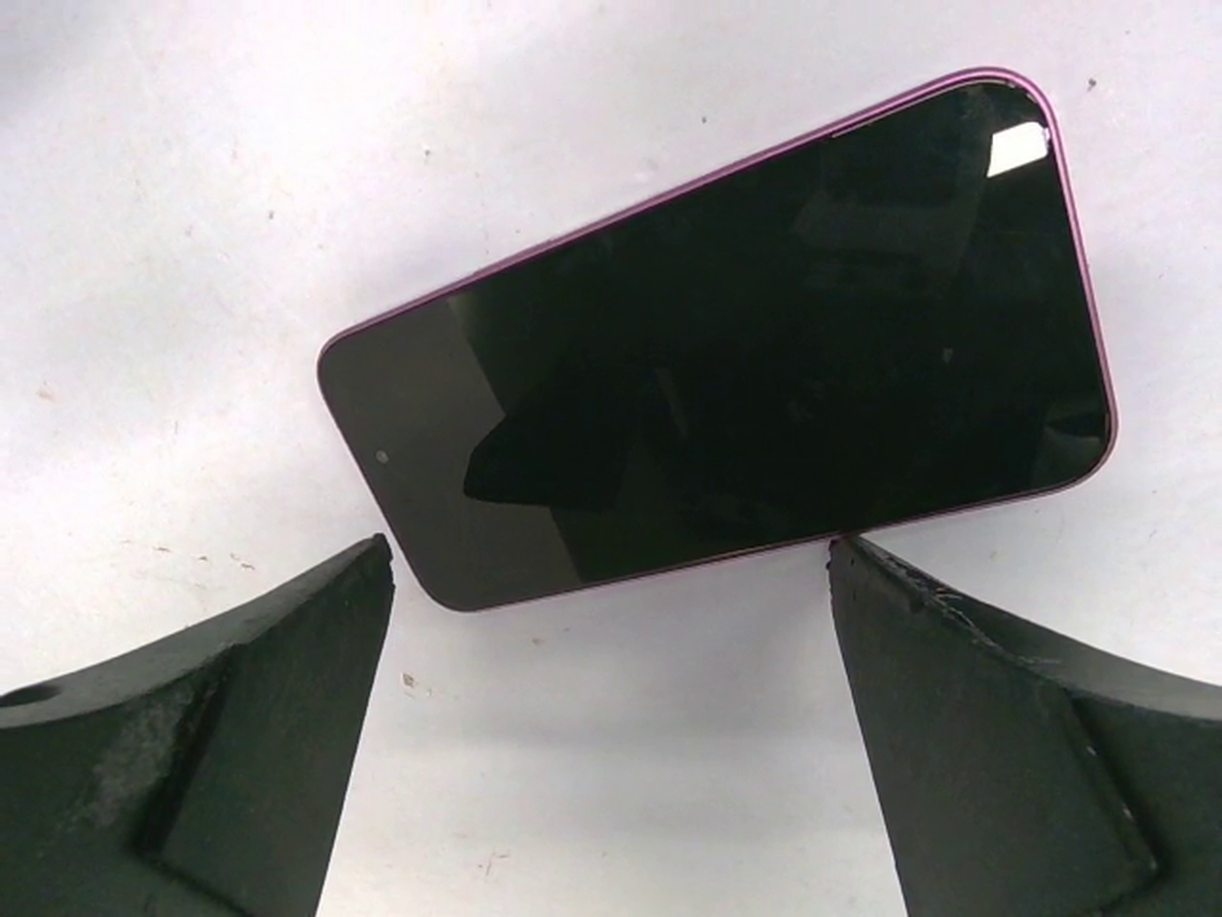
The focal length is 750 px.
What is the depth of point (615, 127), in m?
0.137
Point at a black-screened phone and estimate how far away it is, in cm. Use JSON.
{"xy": [726, 344], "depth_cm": 14.3}
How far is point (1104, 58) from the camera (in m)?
0.112
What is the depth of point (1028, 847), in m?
0.079
